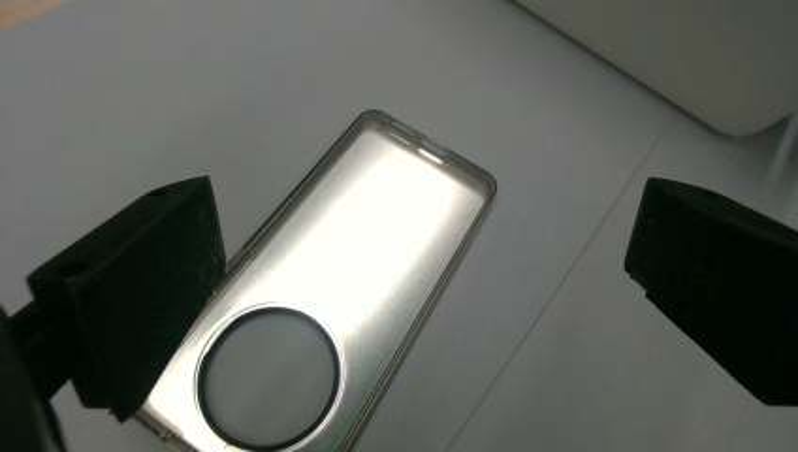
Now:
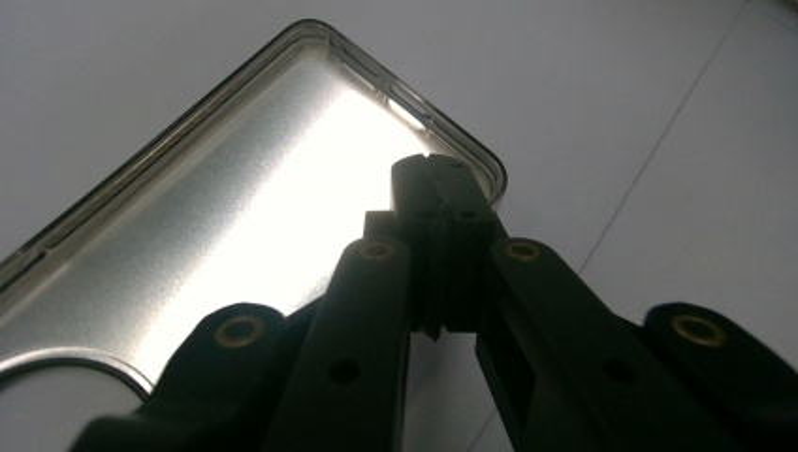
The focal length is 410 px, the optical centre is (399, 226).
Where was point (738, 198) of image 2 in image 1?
hidden
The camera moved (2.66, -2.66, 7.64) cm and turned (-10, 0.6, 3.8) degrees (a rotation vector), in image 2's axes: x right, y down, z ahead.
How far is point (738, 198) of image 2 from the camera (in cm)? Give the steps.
Match in image 1: hidden, so can't triangulate
Estimated depth ≈ 12.9 cm
